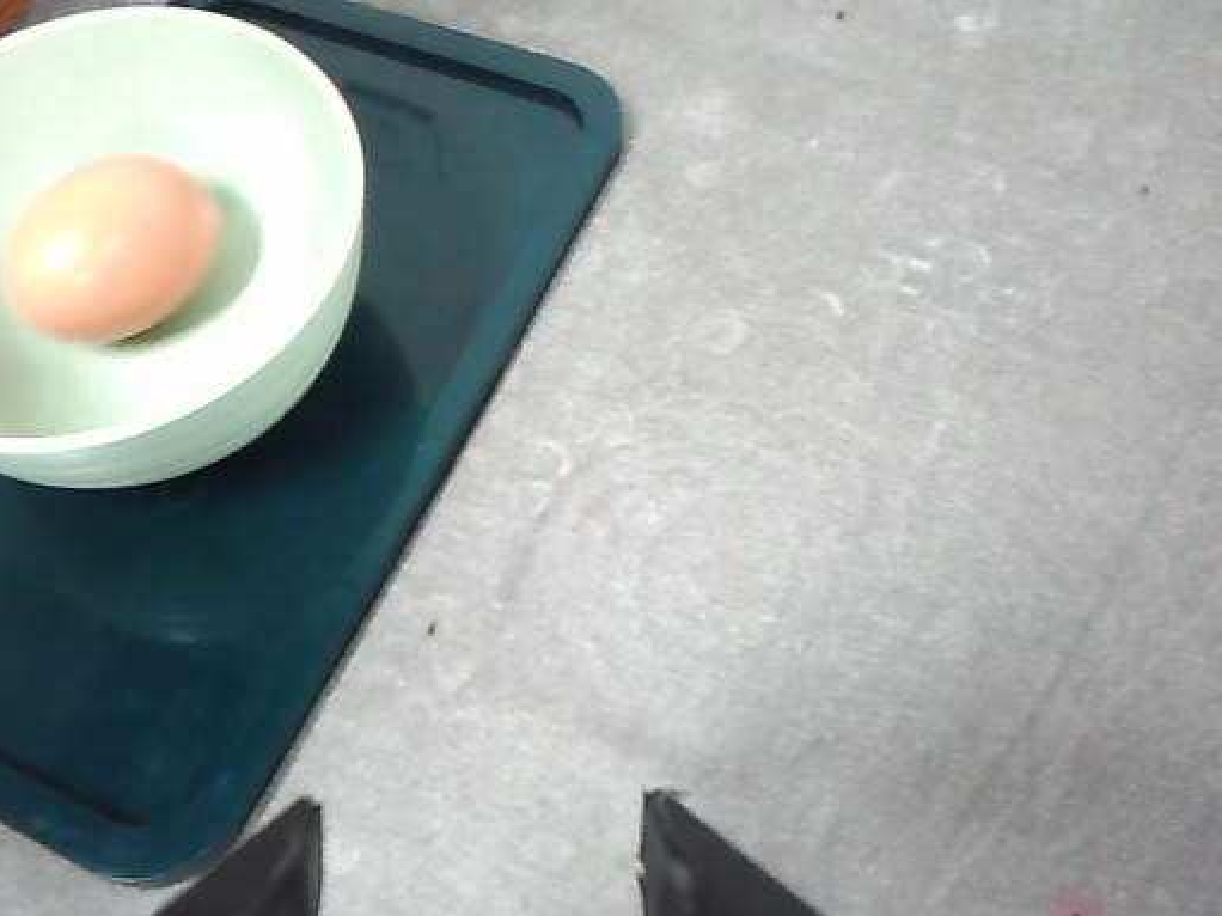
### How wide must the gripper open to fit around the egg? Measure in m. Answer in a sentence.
I'd say 0.057 m.

